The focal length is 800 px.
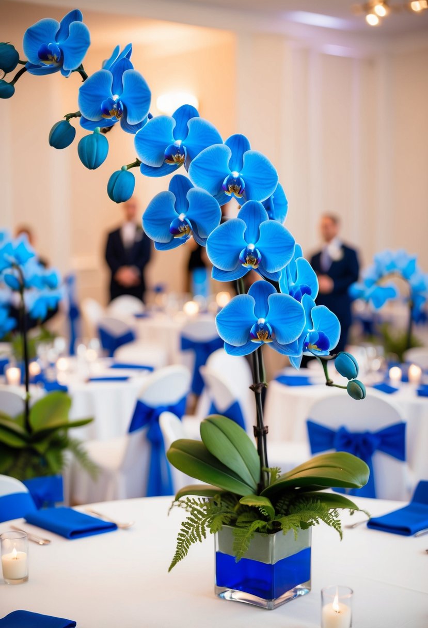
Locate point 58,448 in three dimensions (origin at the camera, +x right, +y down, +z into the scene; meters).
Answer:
(-0.63, 0.55, 3.29)

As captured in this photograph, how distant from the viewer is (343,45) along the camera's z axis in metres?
10.1

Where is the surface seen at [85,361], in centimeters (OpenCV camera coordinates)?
(-82, 30, 512)

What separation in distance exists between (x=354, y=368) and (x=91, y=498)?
2952 mm

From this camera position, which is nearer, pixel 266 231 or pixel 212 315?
pixel 266 231

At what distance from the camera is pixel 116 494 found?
3.86 meters

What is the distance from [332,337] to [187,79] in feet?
33.1

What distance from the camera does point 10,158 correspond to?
33.6ft

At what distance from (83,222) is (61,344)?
6.47m

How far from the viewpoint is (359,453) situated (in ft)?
10.9

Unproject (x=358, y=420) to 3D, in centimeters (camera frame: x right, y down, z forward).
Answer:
(60, 44, 334)

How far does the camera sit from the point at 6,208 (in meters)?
10.2

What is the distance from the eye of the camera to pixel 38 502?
3045 millimetres

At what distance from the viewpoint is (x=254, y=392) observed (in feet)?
5.19

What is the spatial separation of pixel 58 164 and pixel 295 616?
948 centimetres

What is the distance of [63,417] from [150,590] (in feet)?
5.70

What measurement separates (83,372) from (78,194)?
21.9ft

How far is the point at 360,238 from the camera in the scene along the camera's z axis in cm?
1066

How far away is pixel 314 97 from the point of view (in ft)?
33.0

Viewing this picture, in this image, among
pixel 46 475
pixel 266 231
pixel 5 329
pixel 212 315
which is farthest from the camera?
pixel 212 315

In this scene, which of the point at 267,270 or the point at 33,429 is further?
the point at 33,429

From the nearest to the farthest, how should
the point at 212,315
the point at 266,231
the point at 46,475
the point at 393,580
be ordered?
the point at 266,231 → the point at 393,580 → the point at 46,475 → the point at 212,315

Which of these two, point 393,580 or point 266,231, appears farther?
point 393,580
